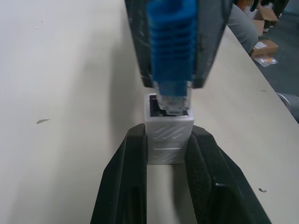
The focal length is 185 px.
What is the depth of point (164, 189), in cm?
9.3
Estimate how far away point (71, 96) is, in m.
0.140
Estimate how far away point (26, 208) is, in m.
0.091
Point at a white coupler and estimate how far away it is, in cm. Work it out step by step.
Location: (168, 135)
Opposite edges: (145, 128), (191, 128)
Size in pixels = 191 - 145 = 46 px
True size ≈ 1.9 cm
Distance = focal length * true size / size in pixels = 185 * 1.9 / 46 = 7.6 cm
